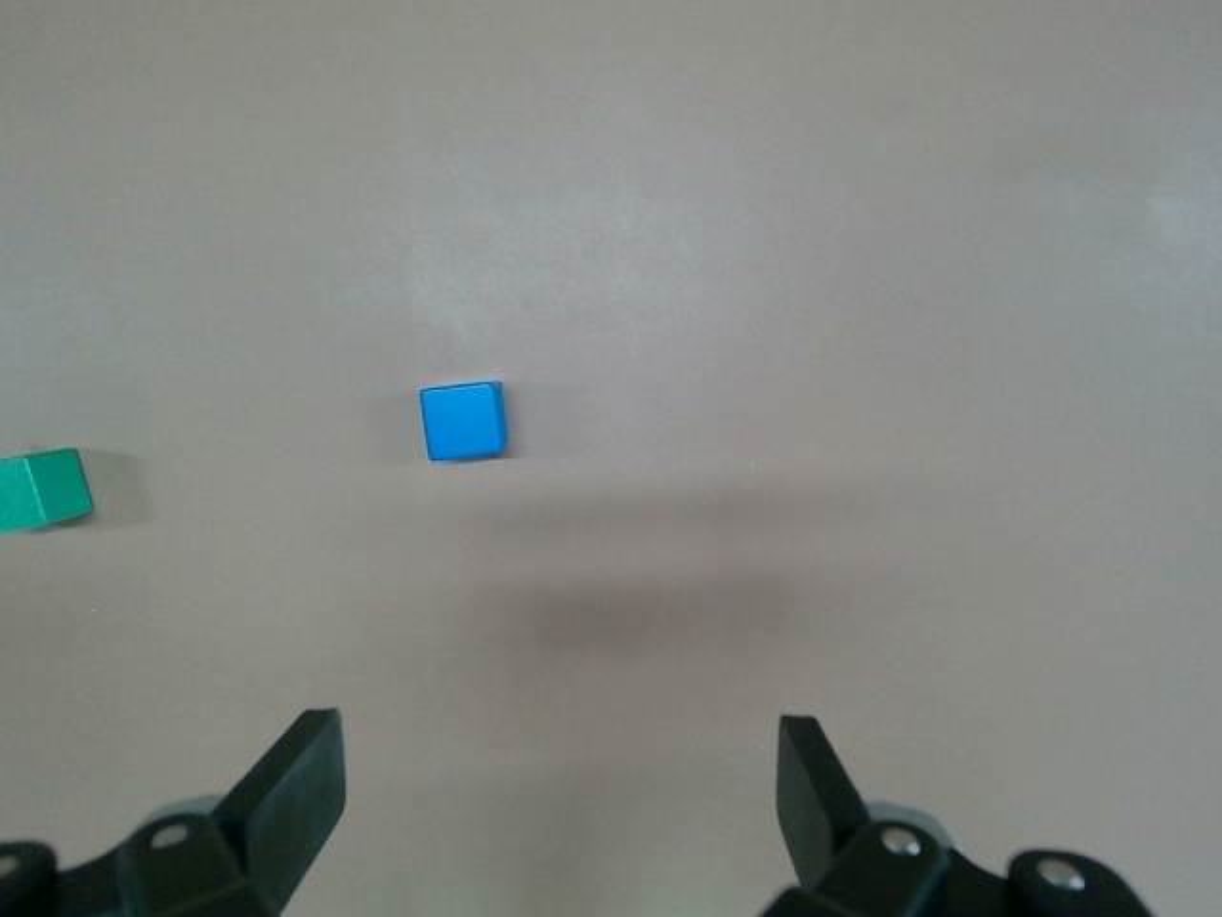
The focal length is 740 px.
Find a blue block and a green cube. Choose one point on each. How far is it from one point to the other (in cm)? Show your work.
Blue block: at (464, 421), depth: about 50.9 cm
Green cube: at (42, 490), depth: about 51.2 cm
Offset in the image plane: about 30.1 cm
Depth offset = 51.2 - 50.9 = 0.3 cm
Distance = sqrt(offset in the image plane^2 + depth offset^2) = sqrt(30.1^2 + 0.3^2) = 30.1 cm
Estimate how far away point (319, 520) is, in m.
0.559
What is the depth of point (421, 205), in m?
0.529
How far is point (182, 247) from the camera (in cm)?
53.0
